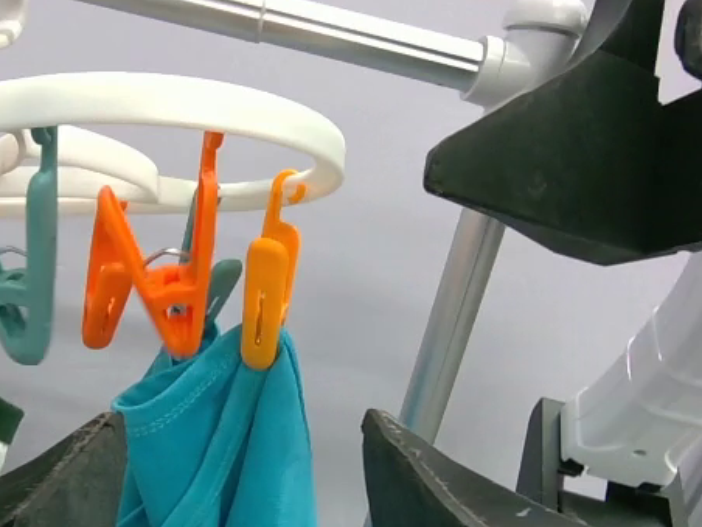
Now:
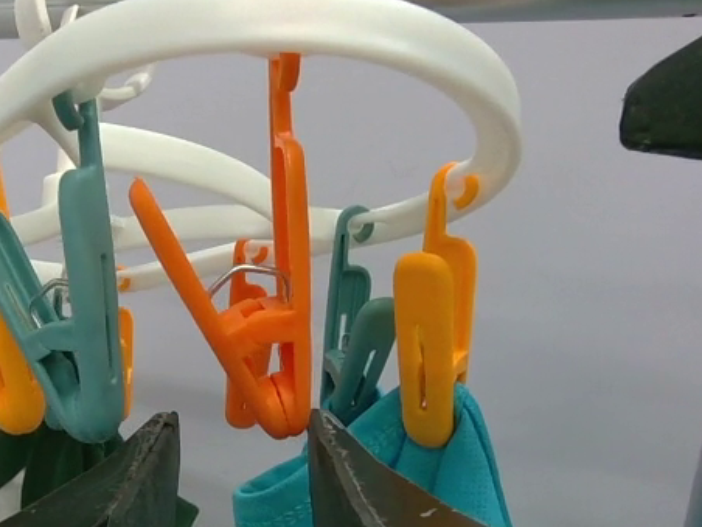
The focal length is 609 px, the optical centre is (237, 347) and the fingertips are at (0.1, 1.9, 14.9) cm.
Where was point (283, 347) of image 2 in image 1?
[187, 307]
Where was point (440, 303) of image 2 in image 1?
[277, 274]
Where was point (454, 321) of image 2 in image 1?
[284, 284]
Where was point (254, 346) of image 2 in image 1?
[169, 305]
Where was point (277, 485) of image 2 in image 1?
[151, 400]
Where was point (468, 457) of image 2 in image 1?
[284, 377]
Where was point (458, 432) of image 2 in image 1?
[279, 360]
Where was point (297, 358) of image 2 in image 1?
[195, 315]
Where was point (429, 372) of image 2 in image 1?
[264, 319]
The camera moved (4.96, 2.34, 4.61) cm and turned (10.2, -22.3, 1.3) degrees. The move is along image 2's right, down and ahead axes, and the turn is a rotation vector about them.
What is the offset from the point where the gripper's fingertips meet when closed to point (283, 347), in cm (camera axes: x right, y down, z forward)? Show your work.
Match in image 1: (187, 307)
Lens distortion: small
Corrected for the turn = (187, 307) rotated by (-10.2, 22.3, -1.3) degrees = (432, 416)
Shift in x = 432 - 283 = 149 px
Pixels from centre = 432 - 237 = 195 px
Depth = (focal length · move right - pixels from centre · move ahead) / shift = (609 · 4.96 - 195 · 4.61) / 149 = (3020.64 - 898.95) / 149 = 2121.69 / 149 = 14.2 cm
Right of the camera = (x - centre x) · depth / focal length = (283 - 237) · 14.2 / 609 = 1.1 cm
Down from the camera = (y - centre y) · depth / focal length = (347 - 347) · 14.2 / 609 = 0.0 cm
Offset = (right, down, depth) - fingertips = (1.1, 0.0, 14.2) - (0.1, 1.9, 14.9) = (1.0, -1.9, -0.7) cm
Would the fingertips close on that exact spot? maybe
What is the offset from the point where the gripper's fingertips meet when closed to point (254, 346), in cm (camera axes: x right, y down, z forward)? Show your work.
Match in image 1: (169, 305)
Lens distortion: small
Corrected for the turn = (169, 305) rotated by (-10.2, 22.3, -1.3) degrees = (412, 414)
Shift in x = 412 - 254 = 158 px
Pixels from centre = 412 - 237 = 175 px
Depth = (focal length · move right - pixels from centre · move ahead) / shift = (609 · 4.96 - 175 · 4.61) / 158 = (3020.64 - 806.75) / 158 = 2213.89 / 158 = 14.0 cm
Right of the camera = (x - centre x) · depth / focal length = (254 - 237) · 14.0 / 609 = 0.4 cm
Down from the camera = (y - centre y) · depth / focal length = (346 - 347) · 14.0 / 609 = 0.0 cm
Offset = (right, down, depth) - fingertips = (0.4, 0.0, 14.0) - (0.1, 1.9, 14.9) = (0.3, -1.9, -0.9) cm
Would the fingertips close on that exact spot? no
